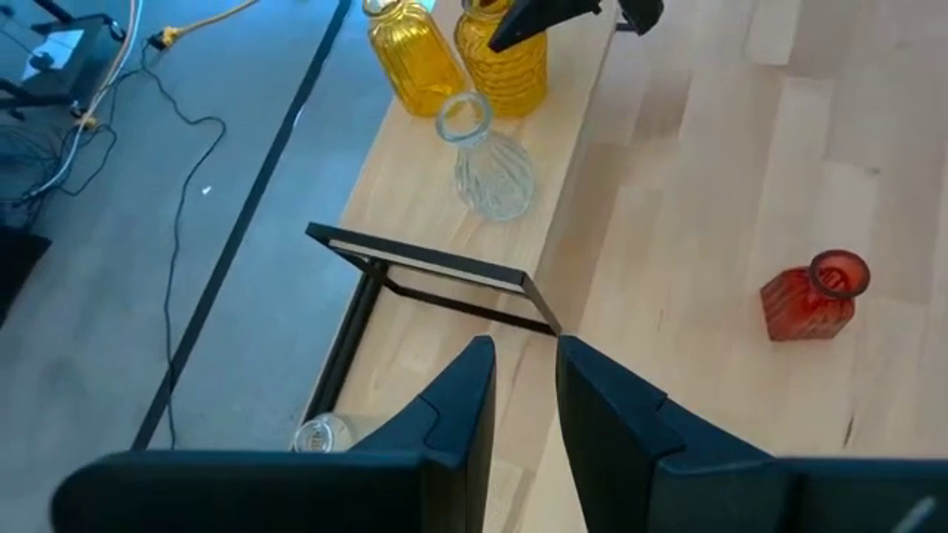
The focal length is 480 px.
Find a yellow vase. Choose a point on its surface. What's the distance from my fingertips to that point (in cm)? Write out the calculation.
Where the fingertips would meet: at (522, 355), depth ≈ 11.0 cm
Yellow vase: at (409, 45), depth ≈ 38.1 cm
Forward = object depth − fingertip depth = 38.1 − 11.0 = 27.1 cm
Right of the fingertips ≈ -6.5 cm
Down from the fingertips ≈ -20.0 cm
Straight-line distance = √(forward² + right² + down²) = √(27.1² + (-6.5)² + (-20.0)²) = 34.3 cm
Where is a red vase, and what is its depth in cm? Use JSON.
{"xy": [808, 296], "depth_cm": 37.0}
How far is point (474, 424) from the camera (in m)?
0.066
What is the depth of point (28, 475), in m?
1.746
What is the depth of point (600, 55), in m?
0.422
